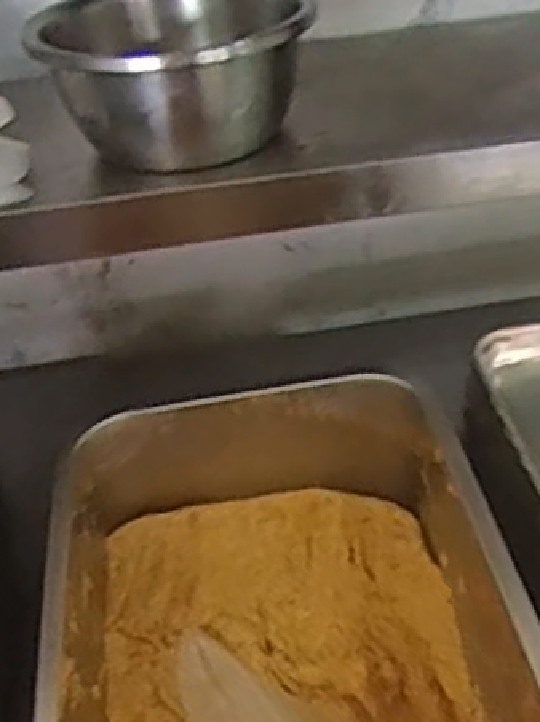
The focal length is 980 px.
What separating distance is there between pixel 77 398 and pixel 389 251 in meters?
0.367

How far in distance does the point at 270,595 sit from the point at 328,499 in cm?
8.1

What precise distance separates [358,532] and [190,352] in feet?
1.345

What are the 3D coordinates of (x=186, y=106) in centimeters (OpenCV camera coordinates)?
(-5.5, -16.7, 64.9)

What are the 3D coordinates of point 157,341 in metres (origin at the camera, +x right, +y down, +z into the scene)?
(-0.120, -0.021, 1.060)

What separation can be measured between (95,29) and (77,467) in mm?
325

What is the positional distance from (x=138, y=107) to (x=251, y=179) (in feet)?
0.280

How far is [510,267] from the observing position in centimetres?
105.9

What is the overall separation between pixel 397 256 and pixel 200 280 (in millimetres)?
207

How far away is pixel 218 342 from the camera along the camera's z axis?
3.524ft

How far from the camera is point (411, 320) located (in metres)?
1.084

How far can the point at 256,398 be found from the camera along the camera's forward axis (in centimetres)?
70.7

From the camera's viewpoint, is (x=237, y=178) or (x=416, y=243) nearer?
(x=237, y=178)

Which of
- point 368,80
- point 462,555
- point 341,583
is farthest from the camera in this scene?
point 368,80

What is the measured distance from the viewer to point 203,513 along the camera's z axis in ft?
2.378

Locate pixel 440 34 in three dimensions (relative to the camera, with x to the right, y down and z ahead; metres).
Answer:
(0.154, -0.295, 0.885)

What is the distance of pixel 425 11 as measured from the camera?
90.8 centimetres

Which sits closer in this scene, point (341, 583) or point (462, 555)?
point (462, 555)

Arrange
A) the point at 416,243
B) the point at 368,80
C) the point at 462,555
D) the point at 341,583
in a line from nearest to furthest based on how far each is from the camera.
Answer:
1. the point at 462,555
2. the point at 341,583
3. the point at 368,80
4. the point at 416,243

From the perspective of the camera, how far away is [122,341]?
105.0 cm

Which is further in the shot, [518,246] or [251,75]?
[518,246]

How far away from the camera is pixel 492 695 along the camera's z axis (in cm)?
57.7

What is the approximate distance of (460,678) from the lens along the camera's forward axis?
63.3 cm
